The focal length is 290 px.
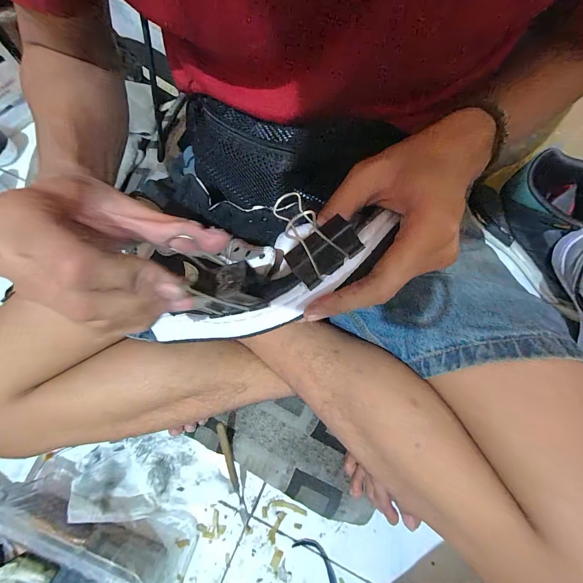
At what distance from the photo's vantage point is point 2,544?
1.175 feet

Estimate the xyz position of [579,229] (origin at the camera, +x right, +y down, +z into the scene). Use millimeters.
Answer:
(375, -80, 376)

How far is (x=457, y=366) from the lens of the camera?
0.789ft

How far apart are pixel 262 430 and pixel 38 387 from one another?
0.253m

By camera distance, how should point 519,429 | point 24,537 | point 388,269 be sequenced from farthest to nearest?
point 24,537, point 519,429, point 388,269

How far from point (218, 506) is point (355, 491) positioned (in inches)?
7.37

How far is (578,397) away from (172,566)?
492mm

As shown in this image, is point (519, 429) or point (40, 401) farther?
point (40, 401)

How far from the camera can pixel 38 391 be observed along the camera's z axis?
28.8cm

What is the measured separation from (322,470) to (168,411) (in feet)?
0.688

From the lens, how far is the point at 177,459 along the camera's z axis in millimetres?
411

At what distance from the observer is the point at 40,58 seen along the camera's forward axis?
10.42 inches

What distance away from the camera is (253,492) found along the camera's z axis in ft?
1.311

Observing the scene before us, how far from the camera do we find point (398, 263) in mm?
153

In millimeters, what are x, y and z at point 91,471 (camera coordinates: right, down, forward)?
(-267, 241, 386)

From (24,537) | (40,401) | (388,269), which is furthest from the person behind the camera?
(24,537)

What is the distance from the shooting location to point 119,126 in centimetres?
30.1

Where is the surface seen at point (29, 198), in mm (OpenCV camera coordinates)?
(-114, -40, 126)

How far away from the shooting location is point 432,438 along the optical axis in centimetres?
22.6

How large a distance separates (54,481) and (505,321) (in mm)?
588

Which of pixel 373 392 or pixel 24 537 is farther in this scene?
pixel 24 537

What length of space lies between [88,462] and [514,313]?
0.540m
